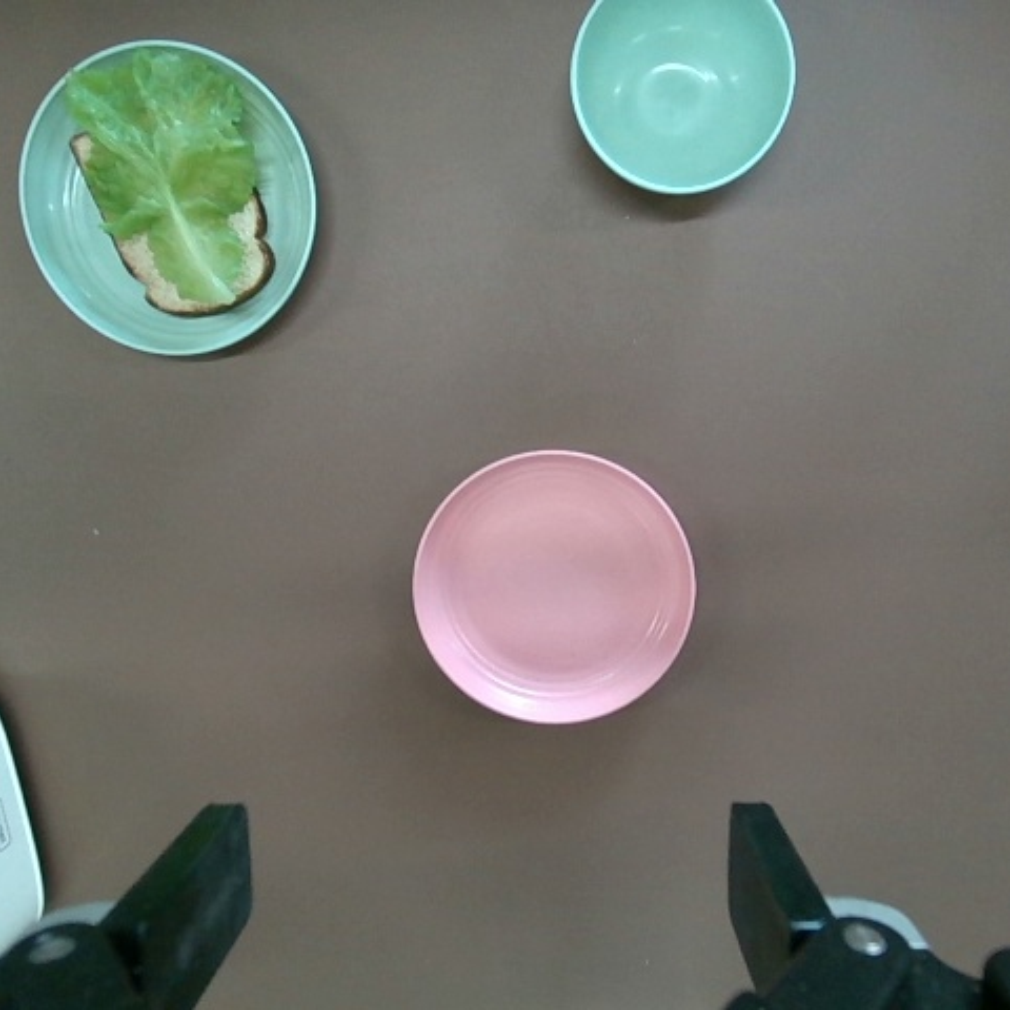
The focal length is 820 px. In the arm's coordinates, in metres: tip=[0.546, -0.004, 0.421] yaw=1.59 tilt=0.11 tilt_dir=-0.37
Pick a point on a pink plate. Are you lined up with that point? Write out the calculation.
Pink plate: at (552, 562)
Where the gripper would land: (554, 486)
Error right in the picture: about -0.003 m
Error up in the picture: about -0.056 m
Picture right, in the arm's axes = (cos(yaw), sin(yaw)) = (cos(1.59), sin(1.59)) = (-0.019, 1.000)
Picture up, in the arm's axes = (-sin(yaw), cos(yaw)) = (-1.000, -0.019)
Move = error right * picture right + error up * picture up = -0.003 * (-0.019, 1.000) + (-0.056) * (-1.000, -0.019) = (0.056, -0.002) m
New position = tip + move = (0.546, -0.004) + (0.056, -0.002) = (0.602, -0.006) m
Length of the move = sqrt(0.056^2 + (-0.002)^2) = 0.056 m
Lined up (within 0.02 m)? 0.056 >= 0.02, so no
